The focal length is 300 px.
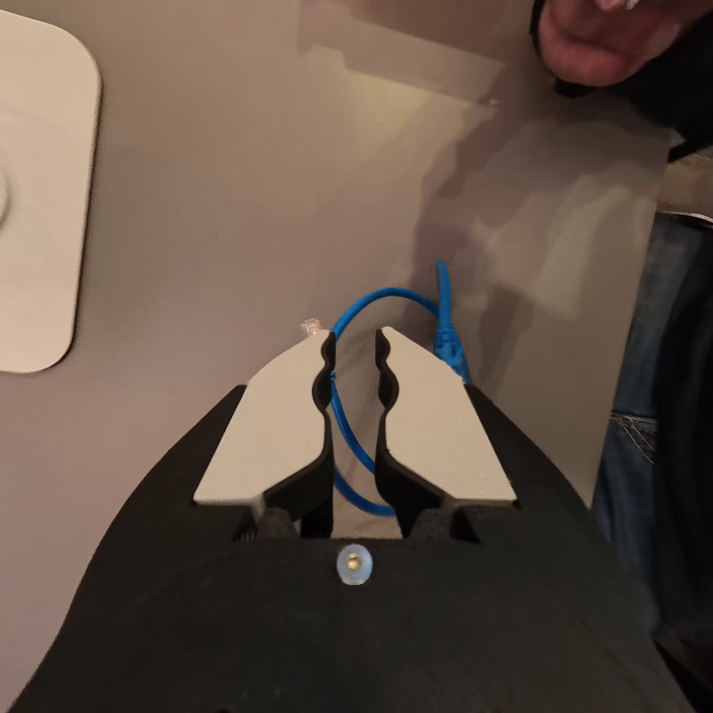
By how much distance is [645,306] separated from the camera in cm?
30.5

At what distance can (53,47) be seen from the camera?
19.3 cm

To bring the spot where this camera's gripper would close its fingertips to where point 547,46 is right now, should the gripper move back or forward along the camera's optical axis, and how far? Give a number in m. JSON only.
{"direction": "forward", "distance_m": 0.045}

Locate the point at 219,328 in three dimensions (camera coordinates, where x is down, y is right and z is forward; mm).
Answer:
(-22, -104, 227)

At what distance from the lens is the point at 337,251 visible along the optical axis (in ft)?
0.77

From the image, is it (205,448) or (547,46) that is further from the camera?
(547,46)

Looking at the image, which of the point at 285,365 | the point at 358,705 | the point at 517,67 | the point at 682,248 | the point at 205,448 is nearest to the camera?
the point at 358,705

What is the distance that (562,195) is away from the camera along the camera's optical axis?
0.850 feet

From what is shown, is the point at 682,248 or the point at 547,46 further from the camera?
the point at 682,248

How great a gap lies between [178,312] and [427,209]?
0.21 metres

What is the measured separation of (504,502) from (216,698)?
0.06 m

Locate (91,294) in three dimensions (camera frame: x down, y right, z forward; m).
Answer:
(-0.044, -0.188, 0.212)

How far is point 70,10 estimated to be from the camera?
7.72 inches

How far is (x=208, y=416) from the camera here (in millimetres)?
82

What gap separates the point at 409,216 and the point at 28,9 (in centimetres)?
28.1

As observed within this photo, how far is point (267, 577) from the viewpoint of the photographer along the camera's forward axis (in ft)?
0.16

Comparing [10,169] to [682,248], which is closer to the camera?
[10,169]

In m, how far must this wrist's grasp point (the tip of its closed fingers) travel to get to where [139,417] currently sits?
0.19

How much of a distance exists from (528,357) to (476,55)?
0.817 feet

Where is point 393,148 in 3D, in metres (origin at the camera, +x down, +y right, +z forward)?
(-0.164, 0.029, 0.235)

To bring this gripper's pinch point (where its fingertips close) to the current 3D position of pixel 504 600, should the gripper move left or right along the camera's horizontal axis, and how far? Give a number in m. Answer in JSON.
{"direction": "right", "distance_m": 0.022}

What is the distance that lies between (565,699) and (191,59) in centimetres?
33.5

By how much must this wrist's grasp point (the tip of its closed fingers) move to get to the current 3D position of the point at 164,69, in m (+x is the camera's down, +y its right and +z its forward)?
(-0.188, -0.133, 0.064)

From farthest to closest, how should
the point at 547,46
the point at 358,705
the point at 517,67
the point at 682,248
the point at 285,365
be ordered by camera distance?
the point at 682,248
the point at 517,67
the point at 547,46
the point at 285,365
the point at 358,705

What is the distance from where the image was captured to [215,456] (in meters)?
0.07

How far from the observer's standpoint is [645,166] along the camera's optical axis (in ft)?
0.88

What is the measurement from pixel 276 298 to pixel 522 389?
22.6 centimetres
